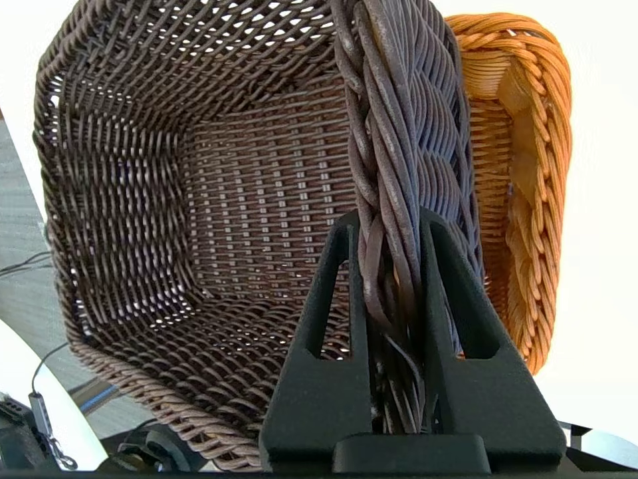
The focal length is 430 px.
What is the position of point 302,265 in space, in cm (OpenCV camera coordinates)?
(-1.2, 1.9, 31.9)

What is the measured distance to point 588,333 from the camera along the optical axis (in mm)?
315

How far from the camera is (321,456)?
0.078 m

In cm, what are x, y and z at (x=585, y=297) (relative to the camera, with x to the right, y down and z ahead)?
(20.0, 4.4, 30.8)

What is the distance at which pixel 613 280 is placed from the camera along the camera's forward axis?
294mm

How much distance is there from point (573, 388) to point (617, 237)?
0.132 metres

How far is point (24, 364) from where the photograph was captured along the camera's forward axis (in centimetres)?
96.8

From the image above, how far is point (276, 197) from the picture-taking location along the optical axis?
12.74 inches

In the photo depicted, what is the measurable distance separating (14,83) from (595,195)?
71.7 cm

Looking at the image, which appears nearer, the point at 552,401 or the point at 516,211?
the point at 516,211

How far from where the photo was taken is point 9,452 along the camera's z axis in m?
1.002

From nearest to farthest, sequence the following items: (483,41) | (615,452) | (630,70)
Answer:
1. (483,41)
2. (630,70)
3. (615,452)

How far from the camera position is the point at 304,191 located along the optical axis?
31.0 centimetres

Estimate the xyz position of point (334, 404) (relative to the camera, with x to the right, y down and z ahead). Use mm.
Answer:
(3, 33, 87)

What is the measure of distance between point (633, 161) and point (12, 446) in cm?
126.4

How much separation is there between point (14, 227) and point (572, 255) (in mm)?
2960

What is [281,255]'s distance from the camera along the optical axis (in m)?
0.328

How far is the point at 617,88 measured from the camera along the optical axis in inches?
10.23

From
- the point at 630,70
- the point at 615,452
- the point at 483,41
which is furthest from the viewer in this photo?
the point at 615,452

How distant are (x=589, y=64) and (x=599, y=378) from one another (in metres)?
0.233

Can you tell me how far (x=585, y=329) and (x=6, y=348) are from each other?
1147 mm

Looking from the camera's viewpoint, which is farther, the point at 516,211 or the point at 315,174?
the point at 315,174
